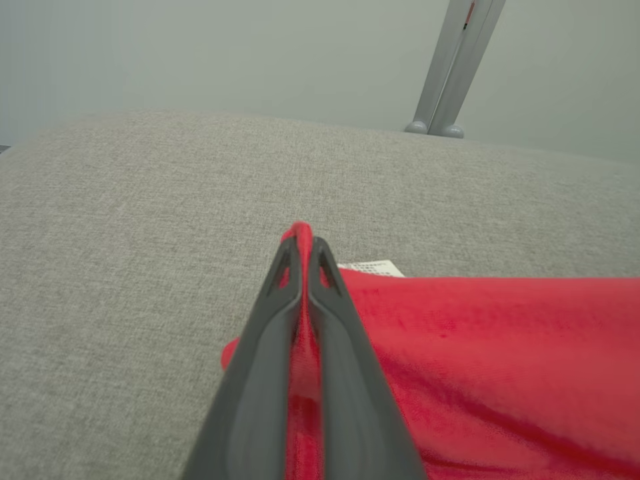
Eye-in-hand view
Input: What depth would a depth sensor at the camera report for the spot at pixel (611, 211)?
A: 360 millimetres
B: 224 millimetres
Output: B
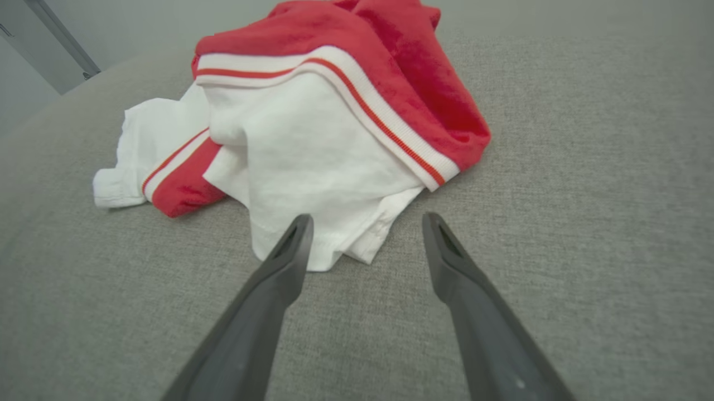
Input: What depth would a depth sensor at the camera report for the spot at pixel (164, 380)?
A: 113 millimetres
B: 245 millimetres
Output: A
